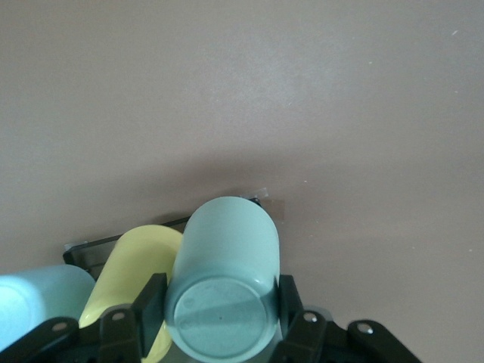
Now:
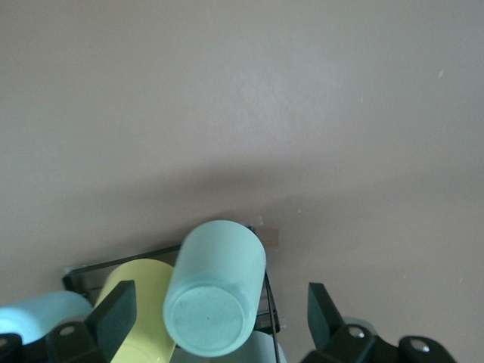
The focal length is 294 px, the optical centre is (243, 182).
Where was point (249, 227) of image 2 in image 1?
[254, 200]
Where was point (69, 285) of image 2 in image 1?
[71, 261]
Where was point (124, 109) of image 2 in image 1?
[121, 76]
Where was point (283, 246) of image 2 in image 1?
[289, 218]
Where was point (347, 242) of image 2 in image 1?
[354, 213]
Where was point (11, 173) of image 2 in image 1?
[5, 146]
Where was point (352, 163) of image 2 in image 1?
[360, 131]
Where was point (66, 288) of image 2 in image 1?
[66, 262]
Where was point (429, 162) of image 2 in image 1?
[439, 129]
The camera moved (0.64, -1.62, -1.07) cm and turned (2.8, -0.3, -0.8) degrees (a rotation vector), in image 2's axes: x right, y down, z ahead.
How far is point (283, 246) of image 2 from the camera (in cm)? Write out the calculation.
In image 1: (289, 218)
Lens distortion: small
Corrected for the turn = (289, 218) rotated by (-2.8, 0.3, 0.8) degrees = (290, 233)
Shift in y = 233 - 246 = -13 px
Pixels from centre = 233 - 182 = 51 px
Depth = (focal length * move down - pixels from centre * move ahead) / shift = (294 * (-1.62) - 51 * (-1.07)) / (-13) = (-476.28 - (-54.57)) / (-13) = -421.71 / (-13) = 32.4 cm
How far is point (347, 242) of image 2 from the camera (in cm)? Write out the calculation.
In image 1: (354, 213)
Lens distortion: small
Corrected for the turn = (354, 213) rotated by (-2.8, 0.3, 0.8) degrees = (356, 229)
Shift in y = 229 - 242 = -13 px
Pixels from centre = 229 - 182 = 47 px
Depth = (focal length * move down - pixels from centre * move ahead) / shift = (294 * (-1.62) - 47 * (-1.07)) / (-13) = (-476.28 - (-50.29)) / (-13) = -425.99 / (-13) = 32.8 cm
